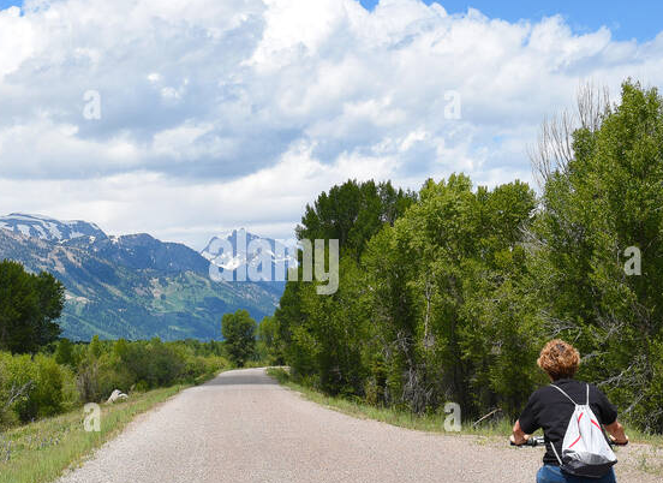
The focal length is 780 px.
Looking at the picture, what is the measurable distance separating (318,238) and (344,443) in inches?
1717

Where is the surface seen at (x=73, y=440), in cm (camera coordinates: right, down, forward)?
(-758, 584, 2194)

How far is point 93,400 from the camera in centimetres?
5796

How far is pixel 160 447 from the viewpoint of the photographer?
1998cm

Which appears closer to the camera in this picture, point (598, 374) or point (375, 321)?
point (598, 374)

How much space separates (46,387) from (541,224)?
40.3m

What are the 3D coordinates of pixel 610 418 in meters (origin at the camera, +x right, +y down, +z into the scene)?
(1.97, 1.27, 5.59)

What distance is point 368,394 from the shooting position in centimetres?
4985

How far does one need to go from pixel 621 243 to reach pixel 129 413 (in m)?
21.6

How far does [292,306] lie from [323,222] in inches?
540

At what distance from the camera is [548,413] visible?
569 cm

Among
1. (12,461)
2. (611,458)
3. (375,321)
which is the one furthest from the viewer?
(375,321)

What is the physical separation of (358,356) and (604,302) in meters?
29.1

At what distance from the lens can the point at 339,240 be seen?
203ft

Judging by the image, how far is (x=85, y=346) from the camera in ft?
248

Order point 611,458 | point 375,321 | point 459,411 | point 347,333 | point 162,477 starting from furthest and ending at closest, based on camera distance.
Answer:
point 347,333 → point 375,321 → point 459,411 → point 162,477 → point 611,458

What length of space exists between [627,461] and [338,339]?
41146mm

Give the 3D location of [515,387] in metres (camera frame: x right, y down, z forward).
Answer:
(7.77, 6.29, 33.38)

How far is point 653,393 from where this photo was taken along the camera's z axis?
24.9 meters

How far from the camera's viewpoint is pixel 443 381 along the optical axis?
126 feet

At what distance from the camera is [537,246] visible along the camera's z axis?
31446 mm

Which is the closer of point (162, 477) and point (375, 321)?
point (162, 477)
